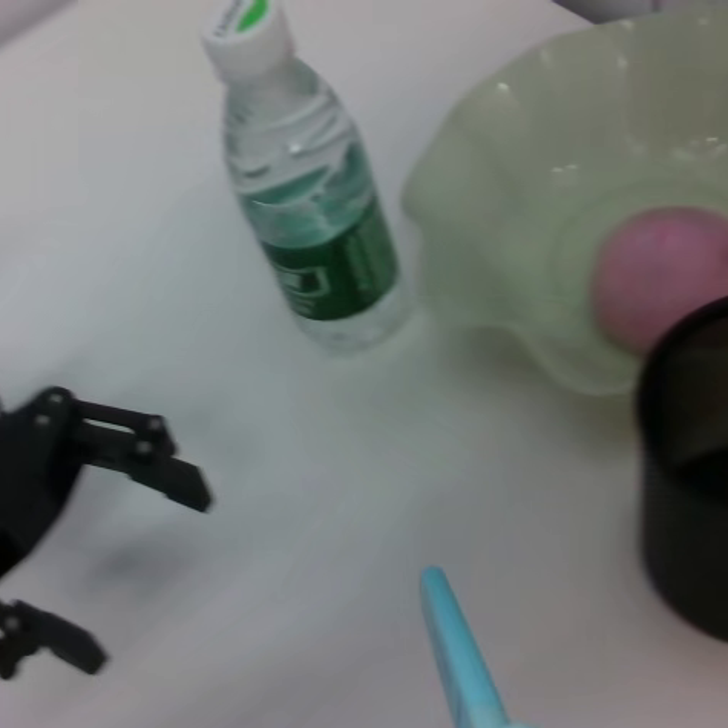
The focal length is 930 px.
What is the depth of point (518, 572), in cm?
37.7
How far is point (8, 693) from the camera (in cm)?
41.7
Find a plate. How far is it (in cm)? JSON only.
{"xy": [506, 230], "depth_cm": 46.2}
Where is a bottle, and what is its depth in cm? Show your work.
Position in the image: (311, 213)
Edges: (235, 194), (367, 153)
Size in the image = √((367 − 235)² + (194 − 153)²) = 138 px
True size ≈ 5.9 cm
Depth = focal length × true size ÷ size in the image = 930 × 5.9 ÷ 138 = 39.8 cm
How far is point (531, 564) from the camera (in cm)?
37.7
